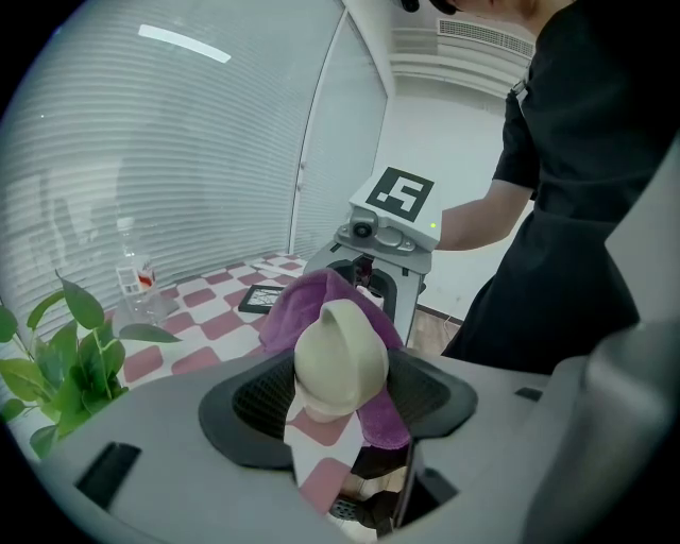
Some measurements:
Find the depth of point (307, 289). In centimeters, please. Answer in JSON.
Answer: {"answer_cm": 13.2}
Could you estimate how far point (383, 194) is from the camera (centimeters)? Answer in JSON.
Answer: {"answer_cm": 14.3}
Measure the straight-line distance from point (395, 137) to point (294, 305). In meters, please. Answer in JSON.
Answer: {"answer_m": 2.050}
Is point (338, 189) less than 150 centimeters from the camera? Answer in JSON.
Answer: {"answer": true}
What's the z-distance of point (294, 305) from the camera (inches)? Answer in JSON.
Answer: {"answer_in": 5.2}
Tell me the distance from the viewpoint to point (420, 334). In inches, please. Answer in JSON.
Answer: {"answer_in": 60.7}
